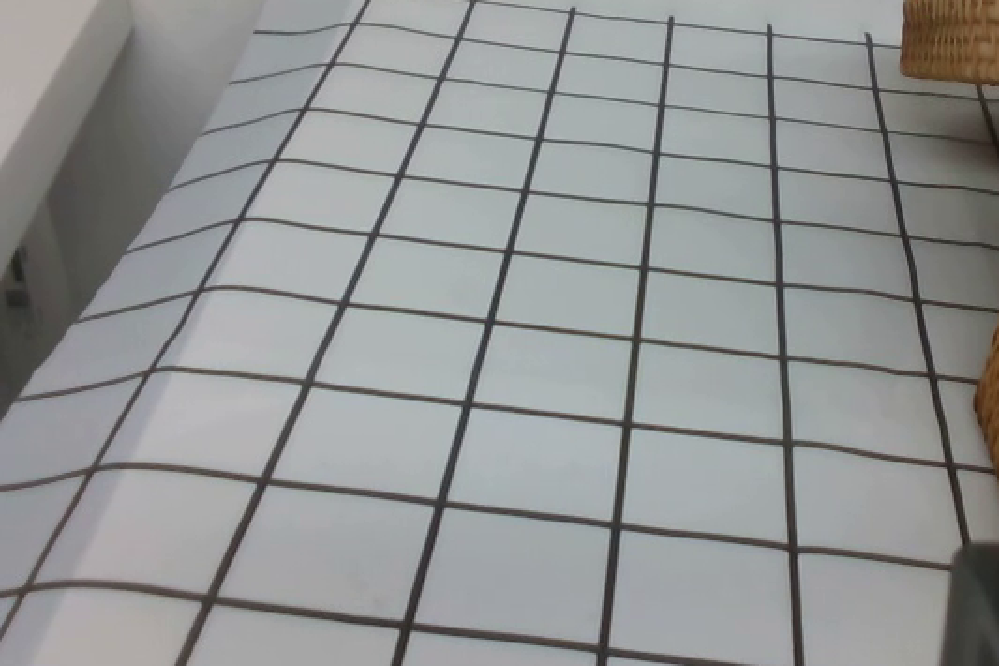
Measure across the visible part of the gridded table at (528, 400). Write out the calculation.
Physical span ≈ 34.3 cm
Endpoints: (46, 365), (979, 433)
Span in pixels = sqrt((979 - 46)^2 + (433 - 365)^2) = 935 px
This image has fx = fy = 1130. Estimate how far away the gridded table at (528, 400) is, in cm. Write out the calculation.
Distance from the camera = focal length * physical span / span in pixels = 1130 * 34.3 / 935 = 41.5 cm
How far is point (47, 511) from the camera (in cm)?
36.1
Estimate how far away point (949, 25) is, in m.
0.497
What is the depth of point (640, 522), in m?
0.371
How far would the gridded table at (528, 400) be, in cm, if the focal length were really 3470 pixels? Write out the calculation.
Distance from the camera = focal length * physical span / span in pixels = 3470 * 34.3 / 935 = 127.3 cm
